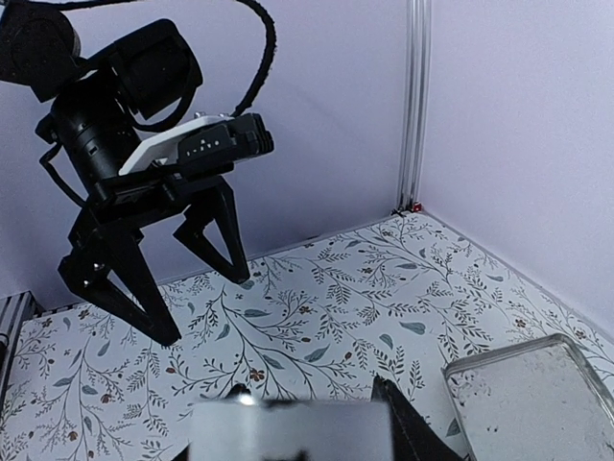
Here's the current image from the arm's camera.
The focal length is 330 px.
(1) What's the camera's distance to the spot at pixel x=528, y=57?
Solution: 0.339 metres, roughly.
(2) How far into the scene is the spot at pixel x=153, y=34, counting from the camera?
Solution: It's 0.194 metres away.
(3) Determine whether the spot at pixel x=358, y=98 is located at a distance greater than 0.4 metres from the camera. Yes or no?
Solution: Yes
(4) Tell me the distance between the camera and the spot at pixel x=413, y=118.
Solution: About 0.562 metres.
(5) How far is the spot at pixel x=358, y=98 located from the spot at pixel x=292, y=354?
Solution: Close to 0.410 metres.
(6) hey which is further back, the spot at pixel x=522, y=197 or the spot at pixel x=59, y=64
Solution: I'd go with the spot at pixel x=522, y=197.
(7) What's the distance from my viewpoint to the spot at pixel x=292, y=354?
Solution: Depth: 0.327 metres.
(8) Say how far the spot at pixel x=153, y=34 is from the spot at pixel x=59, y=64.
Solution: It comes to 0.072 metres.
